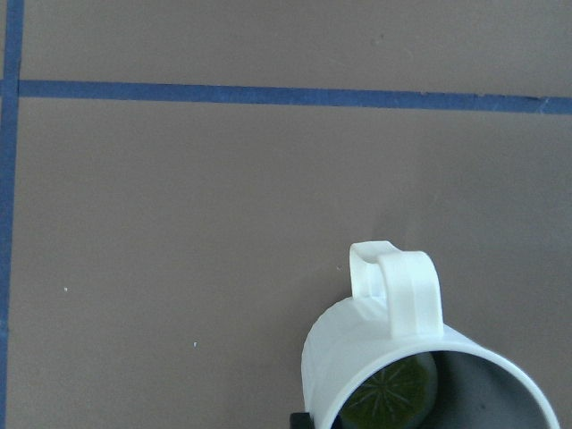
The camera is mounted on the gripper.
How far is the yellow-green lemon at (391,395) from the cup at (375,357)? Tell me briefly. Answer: Just about 0.073 m.
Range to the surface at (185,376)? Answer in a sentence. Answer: I'd estimate 0.233 m.
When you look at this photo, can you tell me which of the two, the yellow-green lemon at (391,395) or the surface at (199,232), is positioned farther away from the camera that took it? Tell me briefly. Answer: The surface at (199,232), I'd say.
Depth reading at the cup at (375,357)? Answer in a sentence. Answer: Its depth is about 0.143 m.
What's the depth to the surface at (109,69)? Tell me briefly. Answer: Looks like 0.235 m.
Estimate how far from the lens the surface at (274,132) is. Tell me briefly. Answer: About 0.236 m from the camera.
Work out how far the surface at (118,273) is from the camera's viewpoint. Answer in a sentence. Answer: The depth is 0.233 m.
